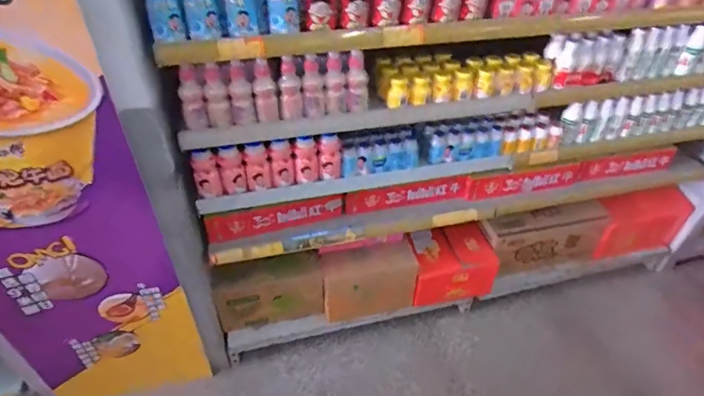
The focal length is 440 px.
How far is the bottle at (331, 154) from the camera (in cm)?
115.3
